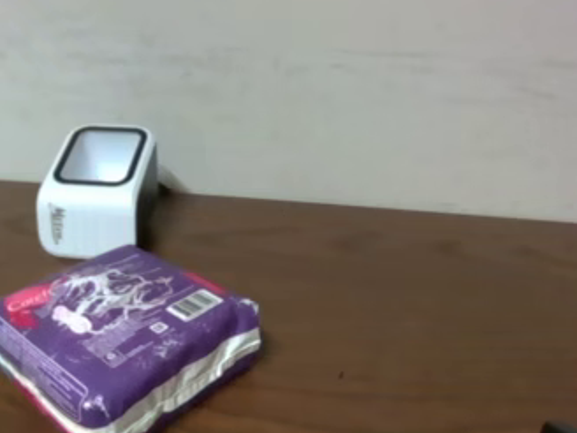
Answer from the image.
If you slide a sheet of paper down over the printed photo from its top edge, which of the white barcode scanner or the purple pack gets hidden first?
the white barcode scanner
If the purple pack were moved to exactly where the white barcode scanner is, would it look bigger in the photo?
no
To find the white barcode scanner in a copy of this photo rotated 180 degrees, should you look on the left or right?
right
Does dragging the white barcode scanner leftward take it away from the middle of the image?
yes
